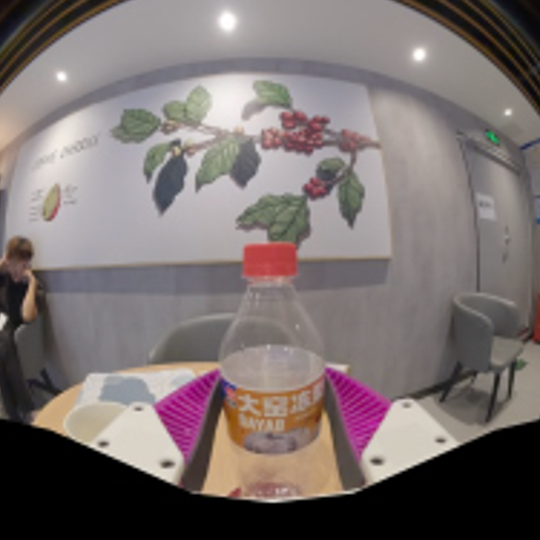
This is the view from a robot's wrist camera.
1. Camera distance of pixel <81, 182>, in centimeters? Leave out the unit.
119.7
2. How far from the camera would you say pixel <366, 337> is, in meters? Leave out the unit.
1.396
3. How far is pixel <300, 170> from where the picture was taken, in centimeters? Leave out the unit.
129.6
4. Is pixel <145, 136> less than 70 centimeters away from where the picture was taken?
No.
